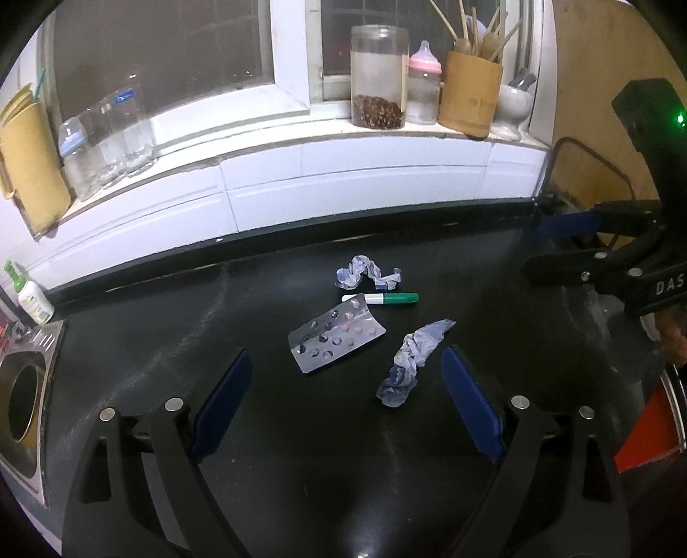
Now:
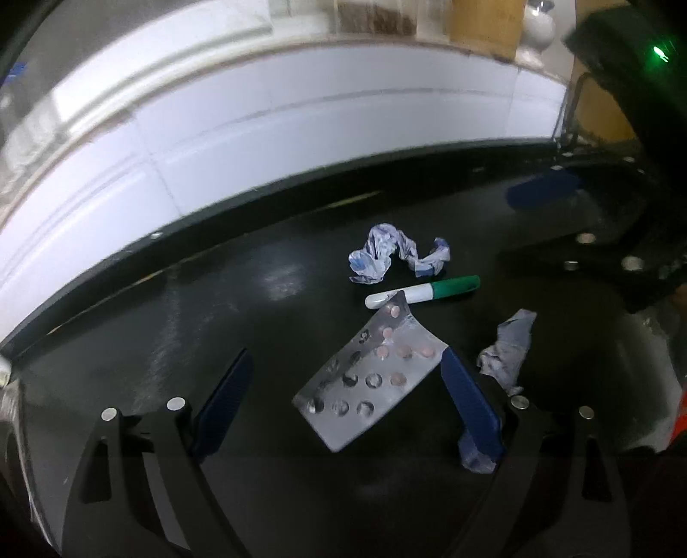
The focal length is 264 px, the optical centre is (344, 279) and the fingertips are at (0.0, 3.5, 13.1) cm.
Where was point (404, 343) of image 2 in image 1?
[360, 324]
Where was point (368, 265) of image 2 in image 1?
[346, 277]
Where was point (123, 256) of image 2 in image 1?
[191, 248]
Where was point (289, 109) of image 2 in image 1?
[314, 177]
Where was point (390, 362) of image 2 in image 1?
[349, 333]
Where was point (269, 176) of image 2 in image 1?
[297, 217]
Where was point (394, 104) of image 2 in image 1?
[385, 176]
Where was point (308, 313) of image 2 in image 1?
[309, 301]
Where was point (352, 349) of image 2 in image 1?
[327, 319]
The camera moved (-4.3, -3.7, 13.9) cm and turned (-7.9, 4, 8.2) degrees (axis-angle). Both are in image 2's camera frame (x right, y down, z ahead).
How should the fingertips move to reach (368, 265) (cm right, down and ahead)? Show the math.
Same point in image 1: (346, 277)
Lens distortion: small
Without the rotation = (346, 277) rotated by (7.9, -4, -8.2) degrees = (325, 241)
Shift in x = 325 − 368 = -43 px
Pixels from centre = 325 − 344 = -19 px
Depth = (focal length × move right − pixels from centre × move ahead) / shift = (264 × (-4.3) − (-19) × 13.9) / (-43) = (-1135.2 − (-264.1)) / (-43) = -871.1 / (-43) = 20.3 cm
Right of the camera = (x − centre x) × depth / focal length = (368 − 344) × 20.3 / 264 = 1.8 cm
Down from the camera = (y − centre y) × depth / focal length = (265 − 279) × 20.3 / 264 = -1.1 cm
From the fingertips = (right, down, depth) − fingertips = (1.8, -1.1, 20.3) − (0.0, 3.5, 13.1) = (1.8, -4.6, 7.2) cm
Between the fingers? no
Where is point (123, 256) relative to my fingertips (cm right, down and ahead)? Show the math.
Same point in image 1: (191, 248)
Lens distortion: too large to triangulate
Depth ≈ 20.8 cm
Right of the camera ≈ -23.8 cm
Down from the camera ≈ -2.4 cm
From the fingertips = (right, down, depth) − fingertips = (-23.8, -2.4, 20.8) − (0.0, 3.5, 13.1) = (-23.8, -5.9, 7.7) cm
Between the fingers? no
